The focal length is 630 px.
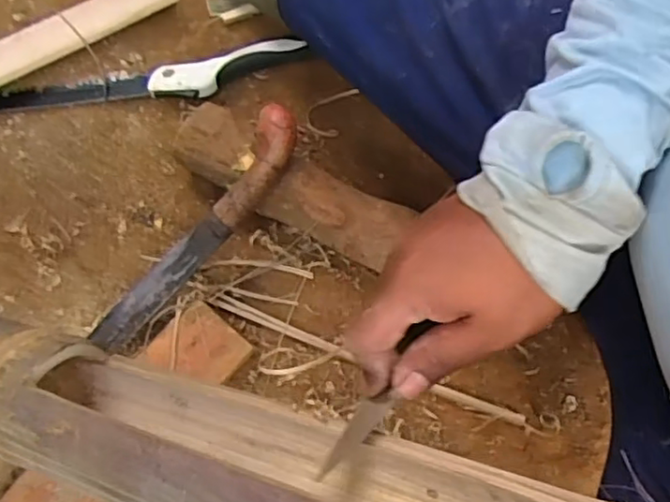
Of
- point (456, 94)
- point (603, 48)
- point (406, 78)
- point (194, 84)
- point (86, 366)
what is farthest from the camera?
point (194, 84)

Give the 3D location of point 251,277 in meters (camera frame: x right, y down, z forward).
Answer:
(-0.094, 0.030, 0.712)

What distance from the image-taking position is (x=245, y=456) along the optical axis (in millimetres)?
370

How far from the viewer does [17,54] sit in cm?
76.1

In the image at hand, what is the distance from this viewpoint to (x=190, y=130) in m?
0.690

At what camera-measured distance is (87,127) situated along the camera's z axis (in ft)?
2.486

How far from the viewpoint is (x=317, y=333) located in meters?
0.700

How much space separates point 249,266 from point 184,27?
333 millimetres

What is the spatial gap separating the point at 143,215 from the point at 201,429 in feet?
1.349

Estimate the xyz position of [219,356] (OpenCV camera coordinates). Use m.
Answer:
(-0.120, 0.110, 0.657)

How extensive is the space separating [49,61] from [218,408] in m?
0.573

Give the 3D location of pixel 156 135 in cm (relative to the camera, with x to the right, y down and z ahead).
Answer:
(-21.7, -14.0, 76.7)

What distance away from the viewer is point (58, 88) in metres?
0.782

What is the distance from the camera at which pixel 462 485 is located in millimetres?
308

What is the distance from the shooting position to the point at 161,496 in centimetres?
30.3

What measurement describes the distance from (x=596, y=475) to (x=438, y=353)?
1.447 ft

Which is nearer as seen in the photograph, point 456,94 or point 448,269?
point 448,269

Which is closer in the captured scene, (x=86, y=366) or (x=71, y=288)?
(x=86, y=366)

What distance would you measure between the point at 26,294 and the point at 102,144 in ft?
0.637

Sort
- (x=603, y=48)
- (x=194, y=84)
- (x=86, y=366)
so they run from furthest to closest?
(x=194, y=84), (x=86, y=366), (x=603, y=48)

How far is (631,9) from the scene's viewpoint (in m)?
0.275

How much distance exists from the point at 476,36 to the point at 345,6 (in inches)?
6.59

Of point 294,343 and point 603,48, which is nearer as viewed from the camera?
point 603,48
